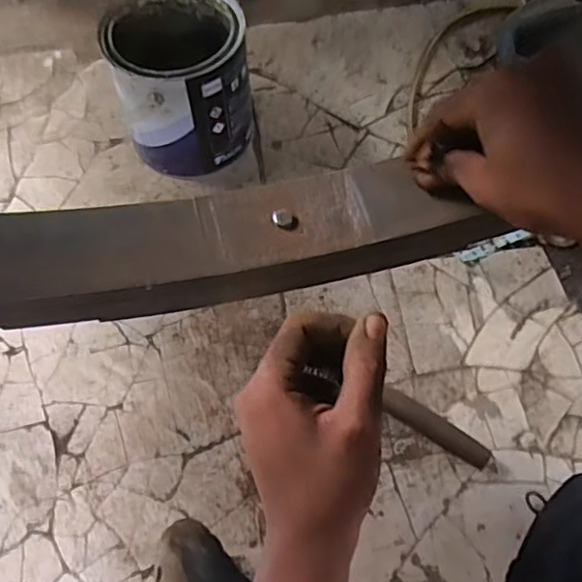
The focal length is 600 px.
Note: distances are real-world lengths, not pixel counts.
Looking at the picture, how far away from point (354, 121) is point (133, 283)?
457mm

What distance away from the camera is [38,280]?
13.47 inches

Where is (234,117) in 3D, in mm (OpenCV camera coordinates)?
(-61, -187, 647)

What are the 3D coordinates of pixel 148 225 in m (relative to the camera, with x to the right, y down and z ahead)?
(-0.089, -0.041, 0.373)

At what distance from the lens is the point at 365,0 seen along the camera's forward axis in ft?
2.668

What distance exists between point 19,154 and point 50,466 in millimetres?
368

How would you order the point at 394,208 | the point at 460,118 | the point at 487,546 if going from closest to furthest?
1. the point at 460,118
2. the point at 394,208
3. the point at 487,546

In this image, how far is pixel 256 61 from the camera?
2.513 ft

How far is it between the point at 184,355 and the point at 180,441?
85mm

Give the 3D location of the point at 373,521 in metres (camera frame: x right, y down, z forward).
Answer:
(0.072, 0.202, 0.528)

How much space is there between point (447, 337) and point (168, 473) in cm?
30.1

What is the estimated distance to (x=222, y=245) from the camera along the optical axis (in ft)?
1.224

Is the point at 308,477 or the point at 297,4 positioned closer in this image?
the point at 308,477

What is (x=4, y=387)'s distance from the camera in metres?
0.586

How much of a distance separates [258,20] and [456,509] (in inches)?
25.76

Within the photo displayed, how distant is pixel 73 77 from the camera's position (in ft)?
2.470

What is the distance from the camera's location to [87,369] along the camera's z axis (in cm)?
59.5

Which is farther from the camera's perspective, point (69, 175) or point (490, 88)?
point (69, 175)

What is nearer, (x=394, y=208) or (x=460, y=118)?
(x=460, y=118)

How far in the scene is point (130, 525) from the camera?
0.531 metres

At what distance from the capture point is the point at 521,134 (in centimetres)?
30.6

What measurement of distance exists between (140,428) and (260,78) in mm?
451

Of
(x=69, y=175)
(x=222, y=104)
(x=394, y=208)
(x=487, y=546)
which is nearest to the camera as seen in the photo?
(x=394, y=208)
